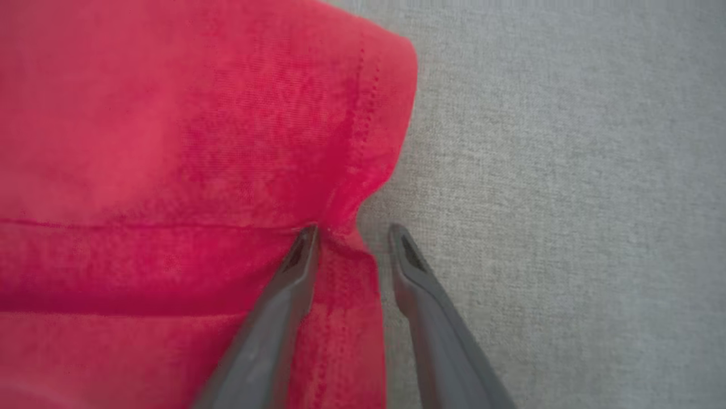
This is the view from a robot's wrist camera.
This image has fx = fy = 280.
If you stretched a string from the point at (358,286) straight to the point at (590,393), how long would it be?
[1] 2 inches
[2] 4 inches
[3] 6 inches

[2] 4 inches

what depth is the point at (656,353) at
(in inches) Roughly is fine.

4 inches

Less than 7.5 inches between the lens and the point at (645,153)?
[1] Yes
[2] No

[1] Yes

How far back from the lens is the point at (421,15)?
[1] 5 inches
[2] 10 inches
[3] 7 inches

[1] 5 inches

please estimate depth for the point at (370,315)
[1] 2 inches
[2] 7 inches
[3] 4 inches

[3] 4 inches

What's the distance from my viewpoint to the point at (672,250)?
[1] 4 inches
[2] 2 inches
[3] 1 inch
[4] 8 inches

[1] 4 inches

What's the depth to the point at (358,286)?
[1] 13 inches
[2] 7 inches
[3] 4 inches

[3] 4 inches

